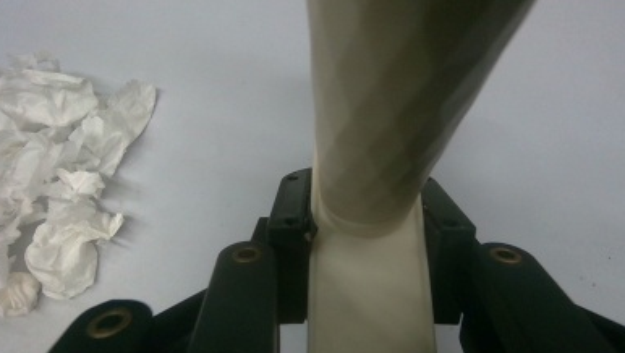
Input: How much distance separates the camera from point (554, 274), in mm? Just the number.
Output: 157
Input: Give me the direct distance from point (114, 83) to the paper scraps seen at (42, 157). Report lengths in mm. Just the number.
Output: 75
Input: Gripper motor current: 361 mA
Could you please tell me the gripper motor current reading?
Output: It is 361 mA.
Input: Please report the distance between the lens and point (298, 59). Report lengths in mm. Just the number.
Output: 225
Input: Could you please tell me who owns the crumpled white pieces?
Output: I'm sorry, but I can't tell from the photo who owns them.
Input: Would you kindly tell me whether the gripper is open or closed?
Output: The gripper appears to be closed around a cream-coloured object, with that object keeping its jaws apart.
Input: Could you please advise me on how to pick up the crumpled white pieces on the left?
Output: Please pinch them gently, as they look thin and could tear easily.
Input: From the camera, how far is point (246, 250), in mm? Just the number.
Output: 77
